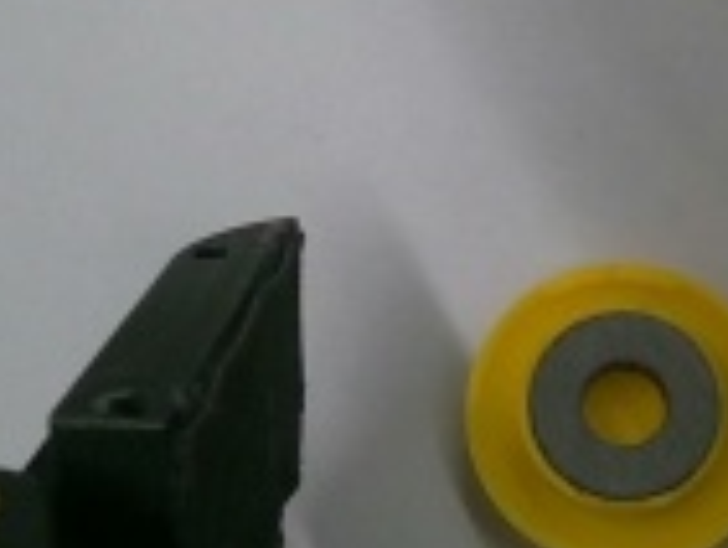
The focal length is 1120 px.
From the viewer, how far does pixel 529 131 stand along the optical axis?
0.403ft

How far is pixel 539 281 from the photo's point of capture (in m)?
0.117

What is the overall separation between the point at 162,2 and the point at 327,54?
0.073 feet

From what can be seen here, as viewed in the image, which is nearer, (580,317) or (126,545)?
(126,545)

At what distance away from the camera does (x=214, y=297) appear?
8.0 cm

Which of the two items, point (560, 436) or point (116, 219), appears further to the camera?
point (116, 219)

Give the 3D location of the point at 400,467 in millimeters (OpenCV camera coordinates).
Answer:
(4, 19, 113)

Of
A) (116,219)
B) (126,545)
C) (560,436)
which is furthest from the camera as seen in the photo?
(116,219)

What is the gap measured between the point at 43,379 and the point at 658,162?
2.74 inches

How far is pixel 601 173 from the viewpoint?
0.120 meters

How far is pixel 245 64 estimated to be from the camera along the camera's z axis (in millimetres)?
132

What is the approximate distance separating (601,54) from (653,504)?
0.169 ft

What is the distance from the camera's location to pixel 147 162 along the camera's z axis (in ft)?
0.426

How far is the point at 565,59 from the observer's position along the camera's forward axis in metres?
0.125

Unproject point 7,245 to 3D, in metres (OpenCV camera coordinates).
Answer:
(-0.039, -0.003, 0.129)

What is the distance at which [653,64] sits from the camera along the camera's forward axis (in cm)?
12.3

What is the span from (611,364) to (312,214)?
3.7 centimetres

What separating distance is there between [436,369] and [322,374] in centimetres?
1.2

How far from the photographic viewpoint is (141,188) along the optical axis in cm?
12.9

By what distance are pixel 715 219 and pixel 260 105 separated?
0.173 feet

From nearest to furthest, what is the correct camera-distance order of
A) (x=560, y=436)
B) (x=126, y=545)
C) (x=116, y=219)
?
(x=126, y=545)
(x=560, y=436)
(x=116, y=219)

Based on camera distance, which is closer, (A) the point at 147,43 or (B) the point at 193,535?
(B) the point at 193,535

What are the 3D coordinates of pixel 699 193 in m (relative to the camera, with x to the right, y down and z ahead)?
(0.036, -0.009, 0.117)
